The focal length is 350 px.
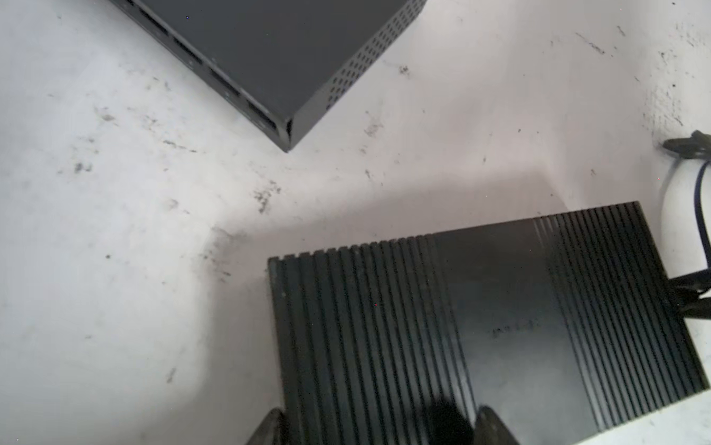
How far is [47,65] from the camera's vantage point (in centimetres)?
12.5

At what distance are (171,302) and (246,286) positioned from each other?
0.071 ft

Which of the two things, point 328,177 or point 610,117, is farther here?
point 610,117

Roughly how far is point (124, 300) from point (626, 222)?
17.5cm

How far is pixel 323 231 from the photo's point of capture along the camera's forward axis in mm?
131

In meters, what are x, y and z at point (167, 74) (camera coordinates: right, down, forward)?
(-0.068, -0.050, 0.134)

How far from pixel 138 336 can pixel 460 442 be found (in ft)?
0.313

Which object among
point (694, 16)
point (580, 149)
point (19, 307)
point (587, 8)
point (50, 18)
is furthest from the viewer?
point (694, 16)

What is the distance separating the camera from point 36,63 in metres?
0.124

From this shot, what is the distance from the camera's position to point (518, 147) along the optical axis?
16.5 cm

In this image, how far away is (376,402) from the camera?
3.68 inches

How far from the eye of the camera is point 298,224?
0.130 m

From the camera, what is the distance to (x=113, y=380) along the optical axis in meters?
0.104

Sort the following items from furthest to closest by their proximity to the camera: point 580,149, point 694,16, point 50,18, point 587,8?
point 694,16, point 587,8, point 580,149, point 50,18

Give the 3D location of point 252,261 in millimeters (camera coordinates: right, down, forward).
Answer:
(-34, 12, 122)

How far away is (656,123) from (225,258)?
0.241 meters

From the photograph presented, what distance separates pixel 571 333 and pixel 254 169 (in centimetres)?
12.0

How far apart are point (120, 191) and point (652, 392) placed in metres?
0.184

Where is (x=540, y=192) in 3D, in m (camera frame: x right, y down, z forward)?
(0.087, -0.013, 0.161)

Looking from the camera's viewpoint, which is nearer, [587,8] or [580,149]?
[580,149]

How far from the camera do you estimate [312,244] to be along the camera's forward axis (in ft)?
0.422

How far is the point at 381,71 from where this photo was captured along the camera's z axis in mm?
159
